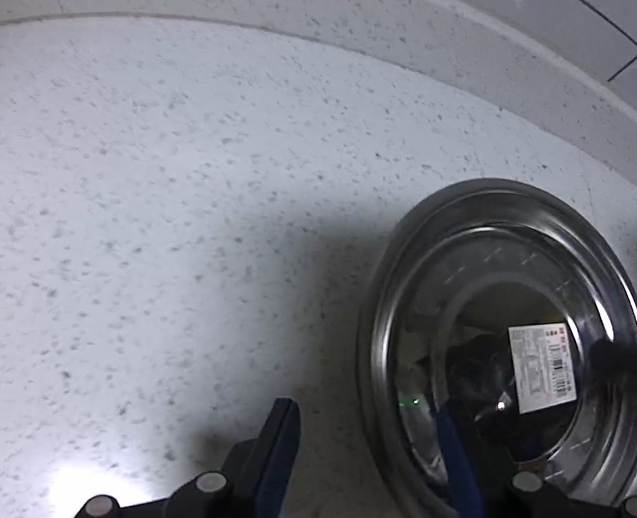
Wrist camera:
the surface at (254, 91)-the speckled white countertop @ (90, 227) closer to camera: speckled white countertop @ (90, 227)
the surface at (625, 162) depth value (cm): 20.1
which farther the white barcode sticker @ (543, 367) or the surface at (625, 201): surface at (625, 201)
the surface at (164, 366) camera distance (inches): 4.6
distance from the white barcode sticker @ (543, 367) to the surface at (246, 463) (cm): 12.9
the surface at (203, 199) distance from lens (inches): 5.5
